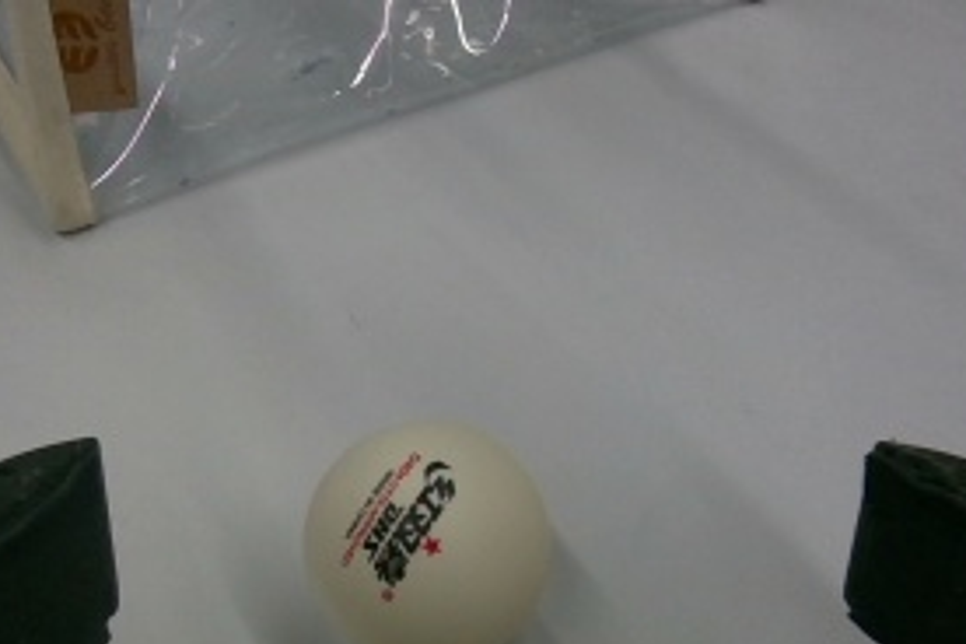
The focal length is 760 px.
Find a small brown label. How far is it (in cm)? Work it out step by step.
Location: (89, 78)
Edge pixels: (62, 57), (132, 51)
Size in the image = sqrt((132 - 62)^2 + (57 - 51)^2) = 70 px
Physical size: about 1.6 cm
Depth = focal length * physical size / size in the image = 760 * 1.6 / 70 = 17.4 cm
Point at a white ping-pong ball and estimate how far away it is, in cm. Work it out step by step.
Location: (428, 526)
Edge pixels: (322, 600), (538, 492)
Size in the image = sqrt((538 - 322)^2 + (600 - 492)^2) = 241 px
Physical size: about 3.6 cm
Depth = focal length * physical size / size in the image = 760 * 3.6 / 241 = 11.4 cm
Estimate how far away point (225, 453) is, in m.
0.157
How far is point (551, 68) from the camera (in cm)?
24.0
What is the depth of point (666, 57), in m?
0.244
